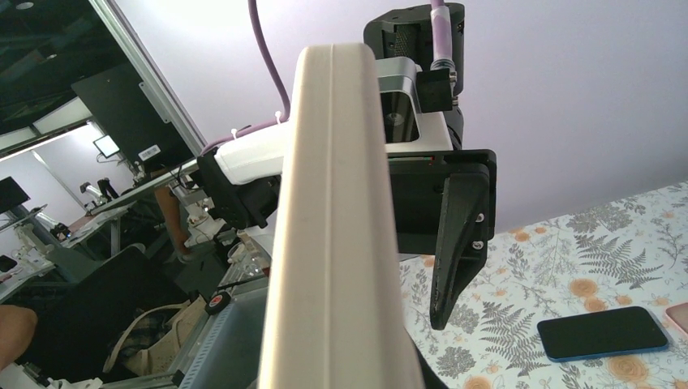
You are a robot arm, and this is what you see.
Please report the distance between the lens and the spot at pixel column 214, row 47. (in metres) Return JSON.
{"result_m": 0.723}
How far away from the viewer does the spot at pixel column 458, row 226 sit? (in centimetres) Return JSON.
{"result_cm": 17.8}
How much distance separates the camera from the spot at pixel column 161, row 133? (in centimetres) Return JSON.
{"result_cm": 90.0}
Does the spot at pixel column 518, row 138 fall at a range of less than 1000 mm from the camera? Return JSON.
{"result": true}
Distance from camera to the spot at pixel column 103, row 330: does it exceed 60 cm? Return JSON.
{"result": true}
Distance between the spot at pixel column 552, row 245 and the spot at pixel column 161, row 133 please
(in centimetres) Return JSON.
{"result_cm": 95.1}
